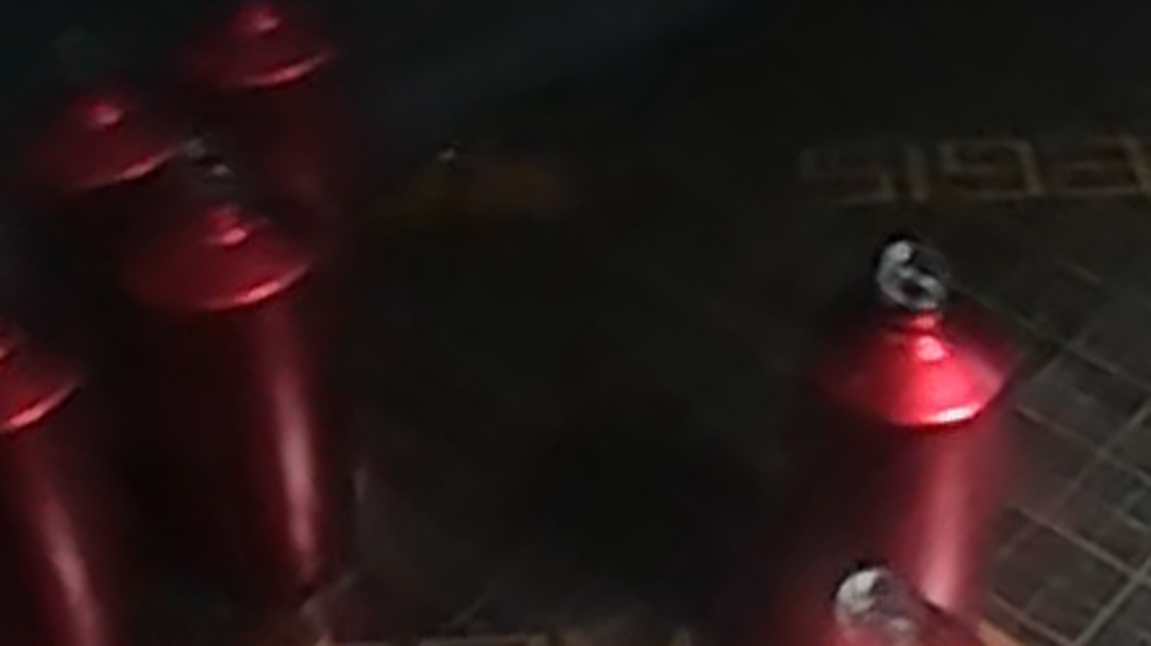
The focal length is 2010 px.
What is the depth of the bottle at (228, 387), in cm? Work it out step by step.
Edges: (207, 172), (264, 603)
Actual size ≈ 18.1 cm
Size in the image = √((264 - 207)² + (603 - 172)²) = 435 px
Depth = focal length × actual size / size in the image = 2010 × 18.1 / 435 = 83.6 cm
